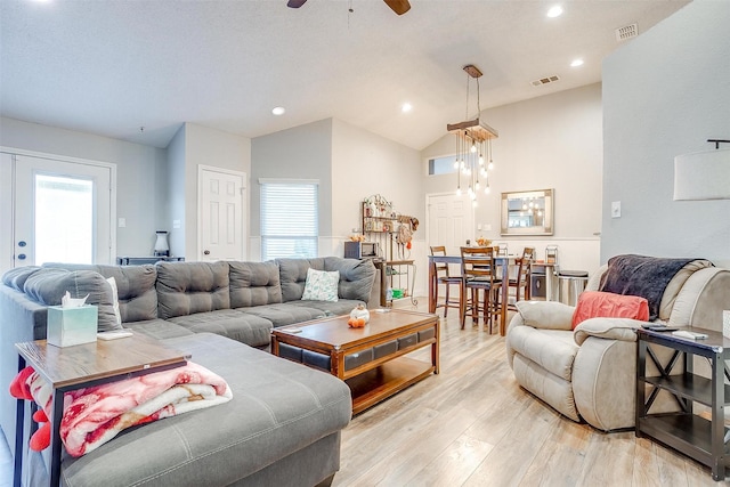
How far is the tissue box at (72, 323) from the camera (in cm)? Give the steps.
Edge pixels: (46, 325), (98, 325)
True size ≈ 19.7 cm
Size in pixels = 98 - 46 = 52 px
Focal length ≈ 360 px
Depth = focal length × true size / size in pixels = 360 × 19.7 / 52 = 136.4 cm
